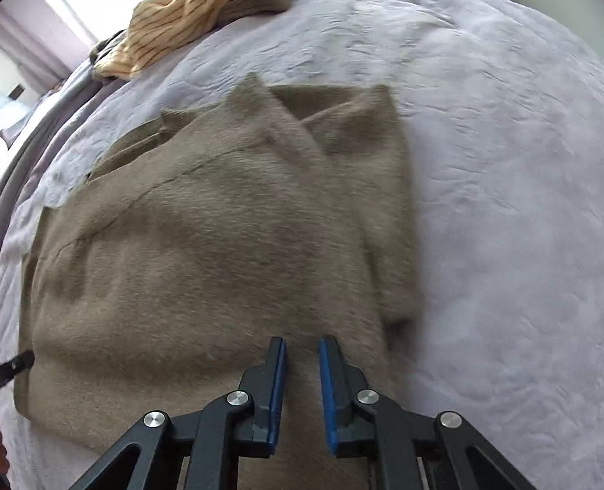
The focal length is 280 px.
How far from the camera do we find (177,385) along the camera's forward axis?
4.81 inches

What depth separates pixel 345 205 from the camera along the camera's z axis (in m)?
0.134

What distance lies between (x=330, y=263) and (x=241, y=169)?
81 millimetres

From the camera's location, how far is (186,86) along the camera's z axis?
0.240 m

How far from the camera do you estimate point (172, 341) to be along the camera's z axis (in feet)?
0.414

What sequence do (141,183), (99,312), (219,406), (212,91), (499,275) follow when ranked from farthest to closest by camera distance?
(212,91) → (141,183) → (99,312) → (499,275) → (219,406)

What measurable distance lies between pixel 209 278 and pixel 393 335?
9.6 cm

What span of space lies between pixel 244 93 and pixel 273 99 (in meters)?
0.031

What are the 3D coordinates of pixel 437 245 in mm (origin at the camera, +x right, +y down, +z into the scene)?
(71, -1, 131)

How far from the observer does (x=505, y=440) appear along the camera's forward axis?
0.077 metres

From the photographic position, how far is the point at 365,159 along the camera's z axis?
148mm

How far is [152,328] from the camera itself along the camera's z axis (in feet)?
0.435

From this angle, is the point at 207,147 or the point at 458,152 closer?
the point at 458,152

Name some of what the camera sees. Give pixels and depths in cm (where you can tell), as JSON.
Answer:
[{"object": "taupe sweater", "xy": [202, 258], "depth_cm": 14.1}, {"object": "striped yellow garment", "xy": [175, 22]}, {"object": "lavender bed cover", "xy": [532, 240], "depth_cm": 11.7}]

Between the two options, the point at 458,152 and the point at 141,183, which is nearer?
the point at 458,152

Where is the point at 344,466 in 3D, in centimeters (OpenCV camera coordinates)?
(1.8, 9.3, 8.7)

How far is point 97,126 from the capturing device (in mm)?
315

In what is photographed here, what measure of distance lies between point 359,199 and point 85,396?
0.756 ft
